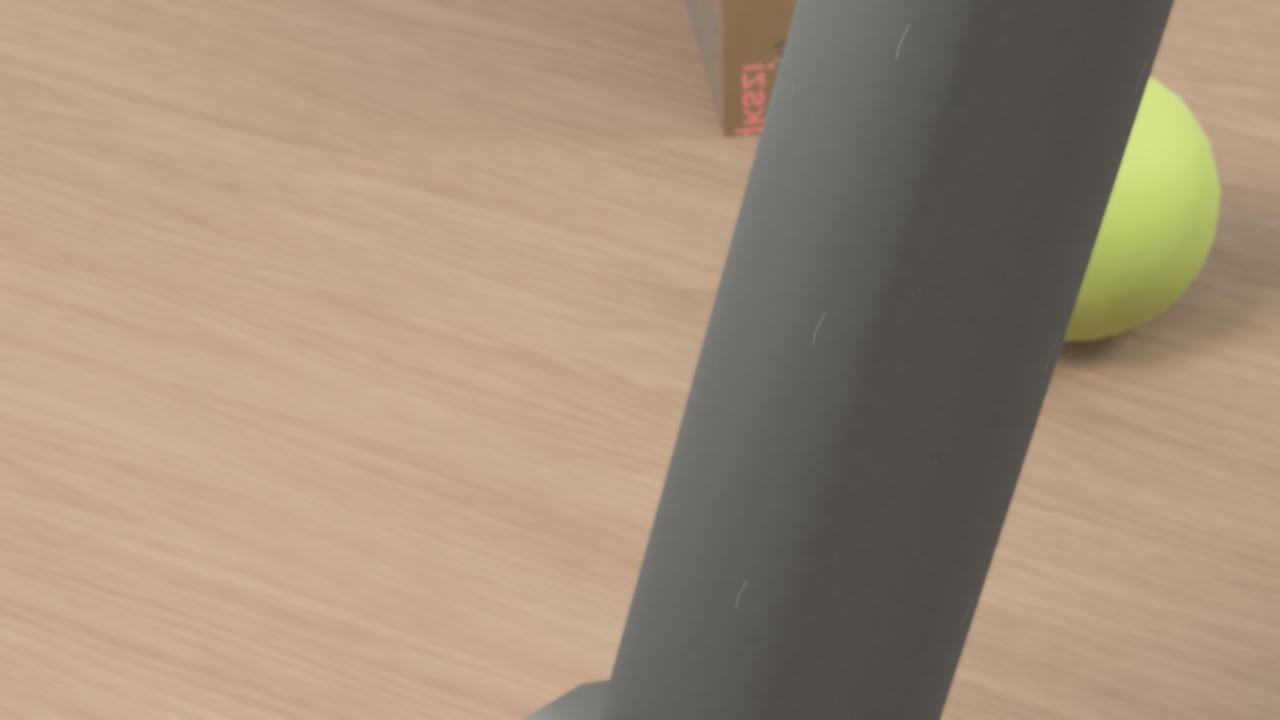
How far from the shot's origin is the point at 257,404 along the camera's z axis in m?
1.01

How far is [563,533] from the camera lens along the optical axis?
3.161 ft

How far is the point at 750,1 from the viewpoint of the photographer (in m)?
1.08

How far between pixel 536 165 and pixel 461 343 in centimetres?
9.1

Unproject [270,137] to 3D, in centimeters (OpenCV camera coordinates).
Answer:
(-11.7, -7.0, 111.5)

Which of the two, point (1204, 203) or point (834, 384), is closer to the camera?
point (834, 384)

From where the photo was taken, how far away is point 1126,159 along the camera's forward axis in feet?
3.20

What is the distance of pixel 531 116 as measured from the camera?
112.0cm

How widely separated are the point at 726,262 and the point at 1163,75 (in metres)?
0.56

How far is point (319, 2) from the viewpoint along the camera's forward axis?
1.18 meters

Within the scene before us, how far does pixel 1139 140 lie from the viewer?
38.52 inches

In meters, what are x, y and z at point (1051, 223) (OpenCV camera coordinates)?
(0.066, -0.022, 0.567)

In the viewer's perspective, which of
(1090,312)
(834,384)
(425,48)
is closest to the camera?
(834,384)

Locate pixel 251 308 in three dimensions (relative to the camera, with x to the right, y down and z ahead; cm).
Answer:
(-11.5, -1.5, 104.6)

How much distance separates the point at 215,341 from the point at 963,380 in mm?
492

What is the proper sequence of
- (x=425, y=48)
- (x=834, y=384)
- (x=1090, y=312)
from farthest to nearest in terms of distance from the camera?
(x=425, y=48)
(x=1090, y=312)
(x=834, y=384)

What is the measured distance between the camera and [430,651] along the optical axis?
0.93 metres

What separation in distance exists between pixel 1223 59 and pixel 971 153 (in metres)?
0.60

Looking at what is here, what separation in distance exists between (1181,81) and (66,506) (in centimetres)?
38.6

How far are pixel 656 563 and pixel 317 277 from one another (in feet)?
1.50

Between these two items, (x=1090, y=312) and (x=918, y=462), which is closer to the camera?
(x=918, y=462)

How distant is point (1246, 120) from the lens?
1.11m
